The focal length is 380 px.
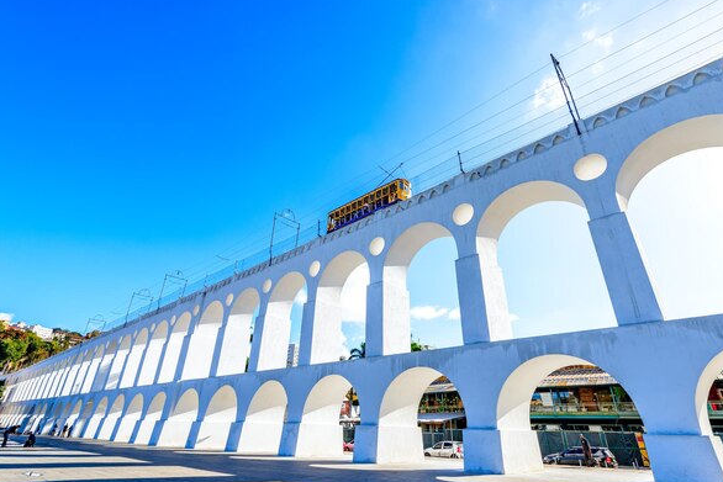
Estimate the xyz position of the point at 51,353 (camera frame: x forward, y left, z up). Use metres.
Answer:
(69.67, 56.48, -20.47)

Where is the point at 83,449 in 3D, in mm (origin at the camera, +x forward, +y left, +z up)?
(18596, 13505, -10132)

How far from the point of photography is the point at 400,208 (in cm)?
1556

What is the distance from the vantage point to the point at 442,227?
14.1 m

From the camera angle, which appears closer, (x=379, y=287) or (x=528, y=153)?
(x=528, y=153)

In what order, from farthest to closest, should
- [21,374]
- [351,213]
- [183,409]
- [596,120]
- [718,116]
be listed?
[21,374] → [351,213] → [183,409] → [596,120] → [718,116]

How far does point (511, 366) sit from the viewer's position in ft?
33.1

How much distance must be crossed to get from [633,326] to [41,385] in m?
61.1

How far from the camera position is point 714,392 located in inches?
992

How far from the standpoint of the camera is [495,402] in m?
10.1

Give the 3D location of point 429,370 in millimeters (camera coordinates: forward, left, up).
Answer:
(12183, -2193, -4143)

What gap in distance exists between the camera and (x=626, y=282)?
9.40 m

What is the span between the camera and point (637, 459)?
58.2 feet

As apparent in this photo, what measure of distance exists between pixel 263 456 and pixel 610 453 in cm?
1569

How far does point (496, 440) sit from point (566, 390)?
23658 millimetres

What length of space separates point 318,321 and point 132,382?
20229 mm

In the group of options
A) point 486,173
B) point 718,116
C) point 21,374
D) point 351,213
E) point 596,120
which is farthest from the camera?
point 21,374

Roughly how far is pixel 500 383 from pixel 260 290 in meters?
14.0

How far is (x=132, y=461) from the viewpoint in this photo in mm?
13032

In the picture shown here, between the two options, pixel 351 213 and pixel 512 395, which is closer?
pixel 512 395

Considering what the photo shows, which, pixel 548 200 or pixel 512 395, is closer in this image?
pixel 512 395

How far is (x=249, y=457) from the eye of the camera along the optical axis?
14.6 metres

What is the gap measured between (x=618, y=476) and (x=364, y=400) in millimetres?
7568
